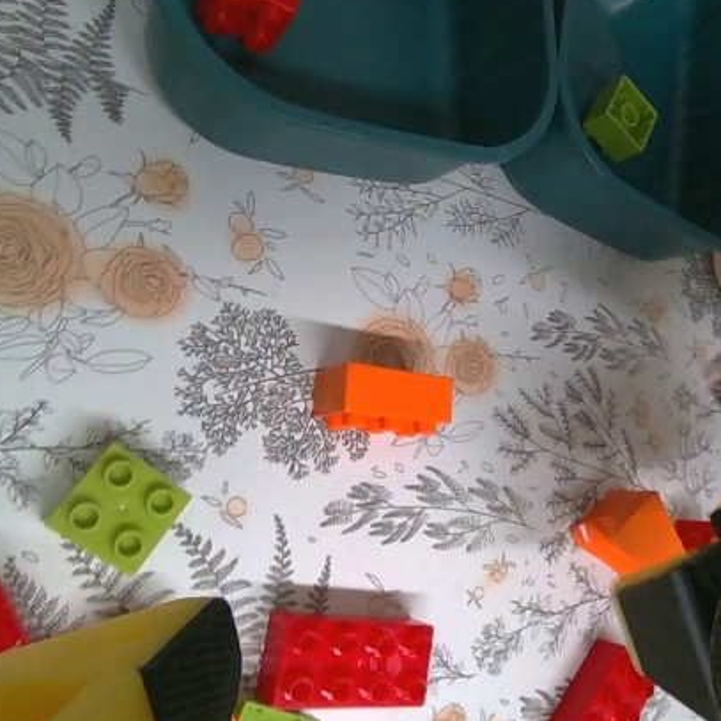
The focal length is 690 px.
Input: If the two objects switched spots, which would shift right in the camera's view, the orange brick seen at (626, 532) or the green brick seen at (123, 507)? Answer in JSON.
Output: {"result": "the green brick"}
Input: Is the list [the green brick seen at (123, 507), the orange brick seen at (626, 532)] already sorted by image x from largest to smallest, with x growing rightward? Answer in JSON.
Output: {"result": "no"}
